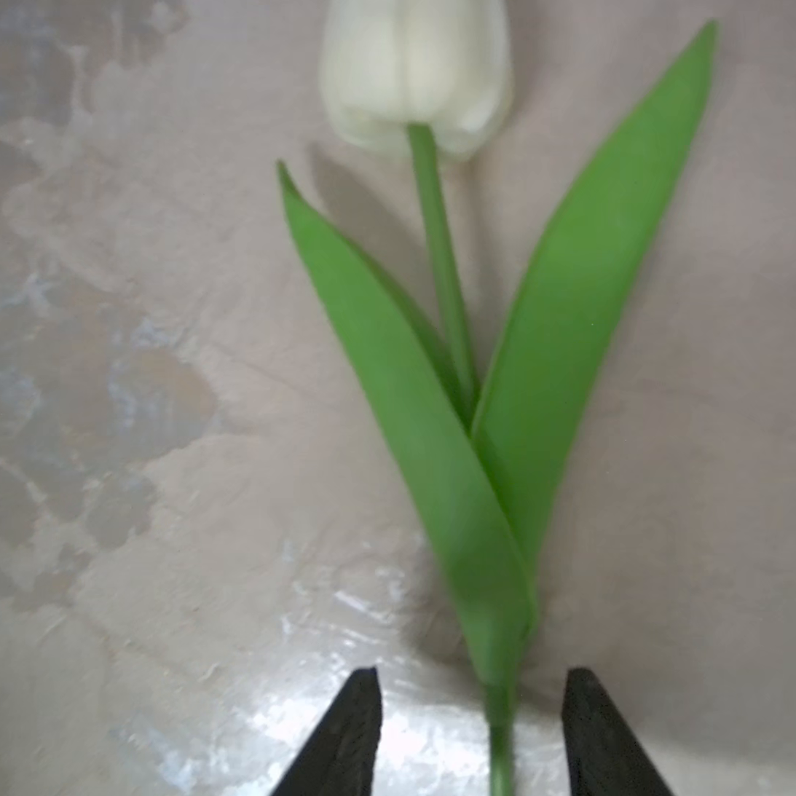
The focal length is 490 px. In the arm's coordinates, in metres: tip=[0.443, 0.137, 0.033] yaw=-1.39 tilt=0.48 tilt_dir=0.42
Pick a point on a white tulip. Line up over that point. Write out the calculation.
White tulip: at (414, 64)
Where the gripper would land: (472, 681)
Gap right in the picture ≈ -0.008 m
Gap up in the picture ≈ 0.110 m
Picture right, in the arm's axes = (cos(yaw), sin(yaw)) = (cos(-1.39), sin(-1.39)) = (0.180, -0.984)
Picture up, in the arm's axes = (-sin(yaw), cos(yaw)) = (0.984, 0.180)
Move = gap right × picture right + gap up × picture up = -0.008 × (0.180, -0.984) + 0.110 × (0.984, 0.180) = (0.107, 0.028) m
Target = tip + move = (0.443, 0.137) + (0.107, 0.028) = (0.550, 0.165) m
Distance to move = √(0.107² + 0.028²) = 0.111 m
Lined up already (within 0.02 m)? 0.111 ≥ 0.02, so no
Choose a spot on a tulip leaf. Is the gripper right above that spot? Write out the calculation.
Tulip leaf: at (380, 328)
Where the gripper would land: (472, 681)
Gap right in the picture ≈ -0.017 m
Gap up in the picture ≈ 0.067 m
Picture right, in the arm's axes = (cos(yaw), sin(yaw)) = (cos(-1.39), sin(-1.39)) = (0.180, -0.984)
Picture up, in the arm's axes = (-sin(yaw), cos(yaw)) = (0.984, 0.180)
Move = gap right × picture right + gap up × picture up = -0.017 × (0.180, -0.984) + 0.067 × (0.984, 0.180) = (0.063, 0.029) m
Target = tip + move = (0.443, 0.137) + (0.063, 0.029) = (0.506, 0.166) m
Distance to move = √(0.063² + 0.029²) = 0.069 m
Lined up (within 0.02 m)? 0.069 ≥ 0.02, so no
